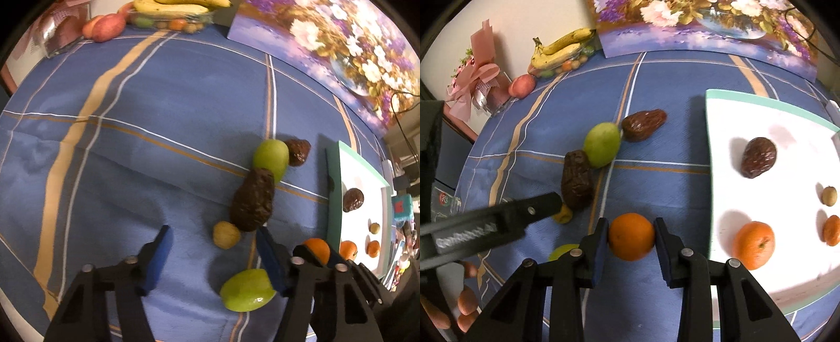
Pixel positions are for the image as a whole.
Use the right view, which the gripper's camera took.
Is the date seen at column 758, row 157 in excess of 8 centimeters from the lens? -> Yes
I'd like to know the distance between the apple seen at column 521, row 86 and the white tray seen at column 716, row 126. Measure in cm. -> About 49.1 centimeters, straight-line.
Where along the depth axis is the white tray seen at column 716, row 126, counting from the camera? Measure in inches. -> About 6.2 inches.
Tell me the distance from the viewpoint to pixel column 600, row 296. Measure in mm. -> That's 122 millimeters.
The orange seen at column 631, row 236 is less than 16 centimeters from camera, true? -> Yes
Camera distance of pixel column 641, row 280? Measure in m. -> Looks like 0.122 meters.
